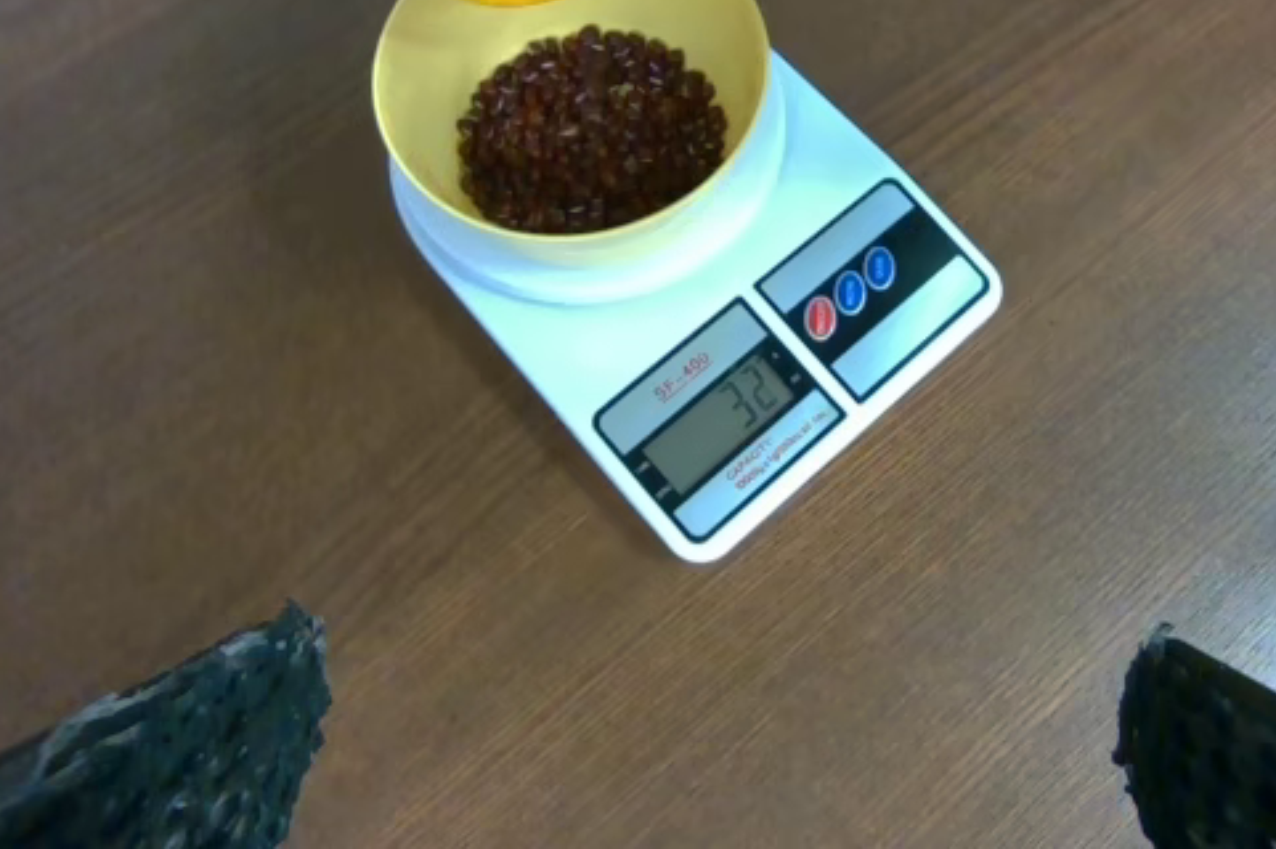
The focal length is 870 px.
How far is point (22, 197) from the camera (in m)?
0.340
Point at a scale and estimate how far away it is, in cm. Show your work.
Location: (714, 380)
Edges: (535, 382), (840, 115)
Span in the image = √((840 - 535)² + (382 - 115)²) = 405 px
Actual span ≈ 15.0 cm
Distance from the camera = focal length × actual span / span in the image = 870 × 15.0 / 405 = 32.2 cm
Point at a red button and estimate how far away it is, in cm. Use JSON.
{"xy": [821, 309], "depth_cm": 30.3}
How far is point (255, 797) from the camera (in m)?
0.083
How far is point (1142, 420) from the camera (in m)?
0.311
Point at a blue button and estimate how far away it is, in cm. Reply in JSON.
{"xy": [879, 261], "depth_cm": 30.9}
